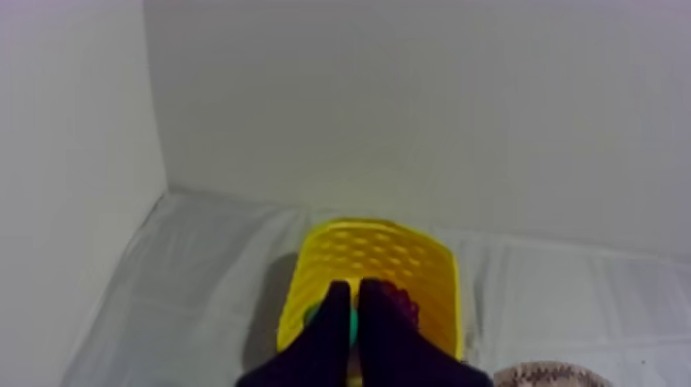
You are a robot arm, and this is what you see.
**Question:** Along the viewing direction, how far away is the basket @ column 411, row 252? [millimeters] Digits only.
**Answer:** 532

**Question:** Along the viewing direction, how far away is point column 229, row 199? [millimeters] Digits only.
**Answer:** 692

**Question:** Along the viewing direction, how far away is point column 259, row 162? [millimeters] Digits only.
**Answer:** 641

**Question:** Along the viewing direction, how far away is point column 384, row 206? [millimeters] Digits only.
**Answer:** 668

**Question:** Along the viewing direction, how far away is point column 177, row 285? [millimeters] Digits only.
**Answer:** 543

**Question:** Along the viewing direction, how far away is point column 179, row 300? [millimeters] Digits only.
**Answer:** 523

